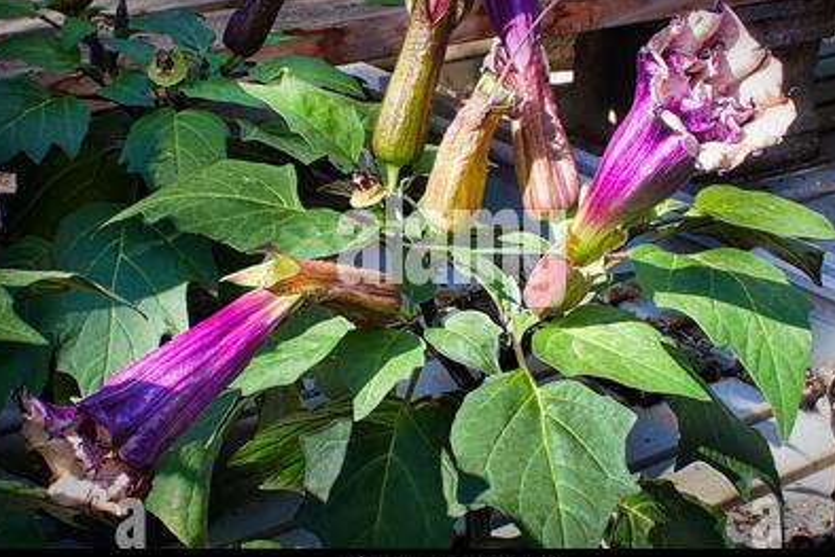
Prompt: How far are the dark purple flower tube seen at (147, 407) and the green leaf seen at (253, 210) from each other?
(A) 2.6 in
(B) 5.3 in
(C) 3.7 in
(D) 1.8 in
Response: (B)

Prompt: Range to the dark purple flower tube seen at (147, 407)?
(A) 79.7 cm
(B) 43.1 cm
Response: (A)

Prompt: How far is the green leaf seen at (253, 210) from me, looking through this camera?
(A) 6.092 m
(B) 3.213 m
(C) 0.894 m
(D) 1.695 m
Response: (C)

